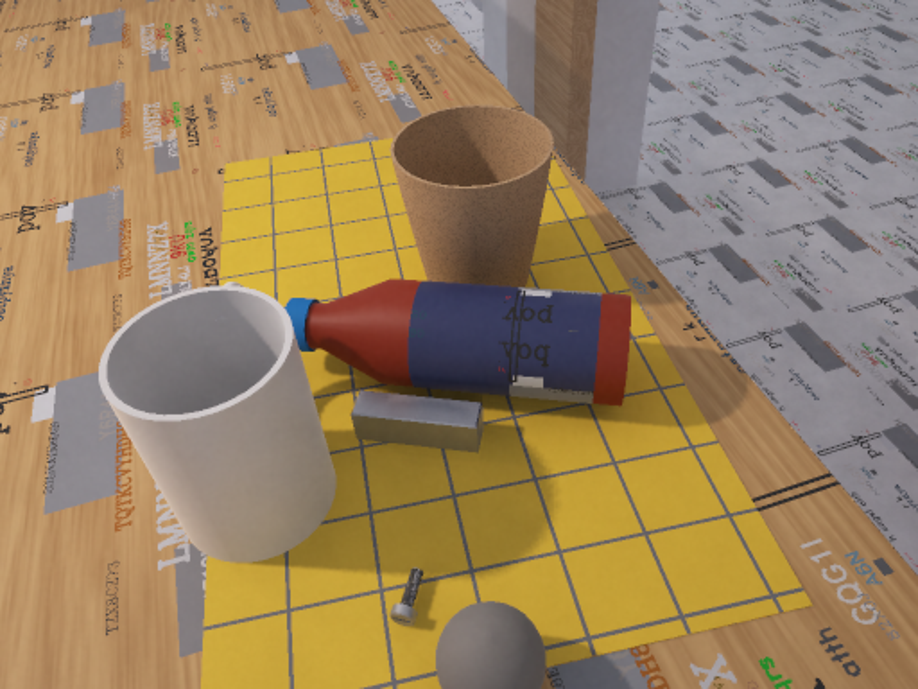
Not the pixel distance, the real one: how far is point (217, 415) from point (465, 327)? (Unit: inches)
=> 5.5 in.
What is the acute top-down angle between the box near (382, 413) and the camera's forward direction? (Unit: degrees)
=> 76°.
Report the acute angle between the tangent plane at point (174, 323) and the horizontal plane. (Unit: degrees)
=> 90°.
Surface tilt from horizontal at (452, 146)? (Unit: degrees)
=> 83°.
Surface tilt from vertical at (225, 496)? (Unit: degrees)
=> 0°.
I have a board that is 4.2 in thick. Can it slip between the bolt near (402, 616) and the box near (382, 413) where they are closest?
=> No.
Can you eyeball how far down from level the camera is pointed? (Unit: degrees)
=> 44°.
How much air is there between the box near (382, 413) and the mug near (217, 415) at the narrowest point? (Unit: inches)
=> 0.7 in.
